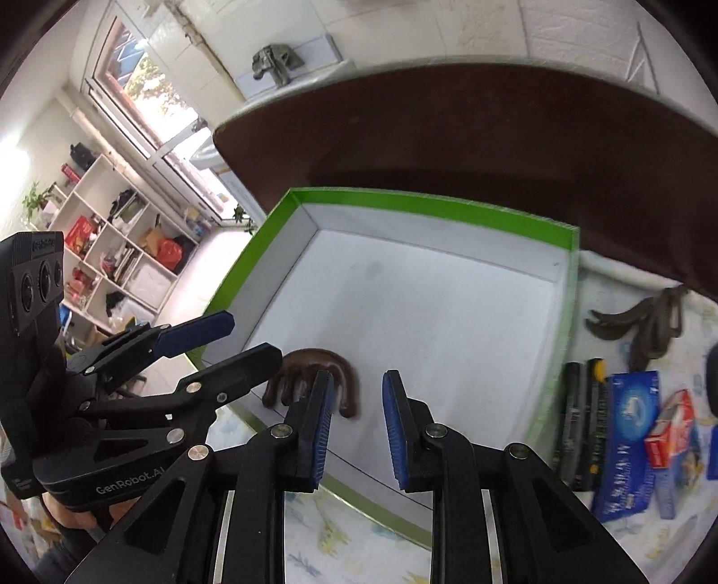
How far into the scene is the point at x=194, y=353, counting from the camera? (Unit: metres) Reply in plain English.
Around 0.230 m.

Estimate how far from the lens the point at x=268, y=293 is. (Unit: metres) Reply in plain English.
Depth: 0.287 m.

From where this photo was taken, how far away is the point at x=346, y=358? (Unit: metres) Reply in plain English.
0.230 m, roughly.

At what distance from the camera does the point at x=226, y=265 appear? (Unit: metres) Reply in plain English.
1.571 m, roughly.

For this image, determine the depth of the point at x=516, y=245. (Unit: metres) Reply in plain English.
Approximately 0.183 m.

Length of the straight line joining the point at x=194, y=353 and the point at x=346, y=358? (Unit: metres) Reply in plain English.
approx 0.146 m

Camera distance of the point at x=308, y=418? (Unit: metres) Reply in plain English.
The depth is 0.085 m.

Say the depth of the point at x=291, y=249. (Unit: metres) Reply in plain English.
I'd estimate 0.296 m.

